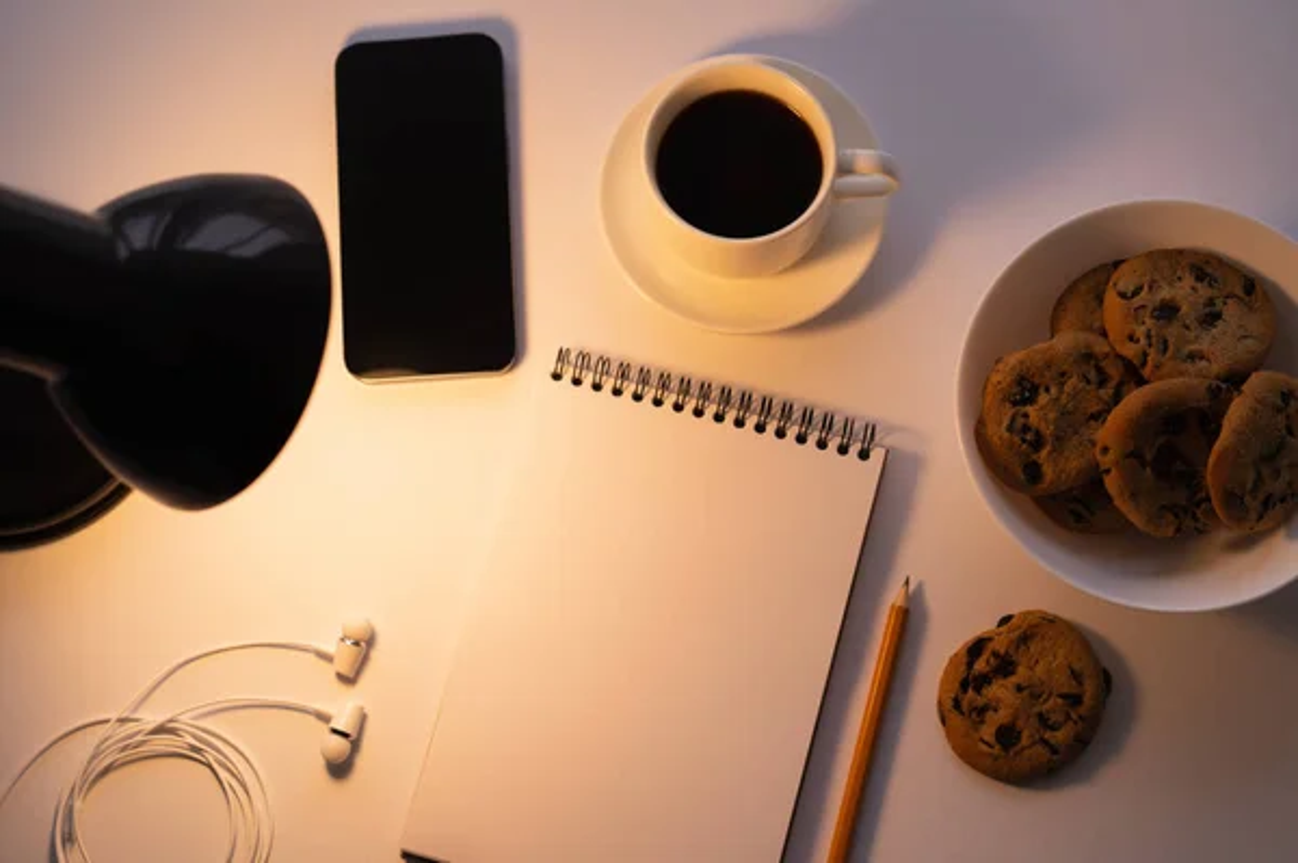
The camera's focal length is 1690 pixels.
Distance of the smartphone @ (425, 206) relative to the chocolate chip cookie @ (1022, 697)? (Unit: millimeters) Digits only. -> 330
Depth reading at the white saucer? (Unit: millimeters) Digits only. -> 724
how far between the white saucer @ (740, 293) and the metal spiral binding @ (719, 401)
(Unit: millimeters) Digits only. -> 47
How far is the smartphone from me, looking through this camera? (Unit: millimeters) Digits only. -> 742
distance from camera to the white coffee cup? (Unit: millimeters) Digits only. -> 671
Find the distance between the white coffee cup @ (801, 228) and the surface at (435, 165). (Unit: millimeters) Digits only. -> 175
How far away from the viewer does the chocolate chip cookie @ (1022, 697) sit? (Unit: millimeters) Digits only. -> 696
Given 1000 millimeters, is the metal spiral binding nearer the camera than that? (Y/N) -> Y.
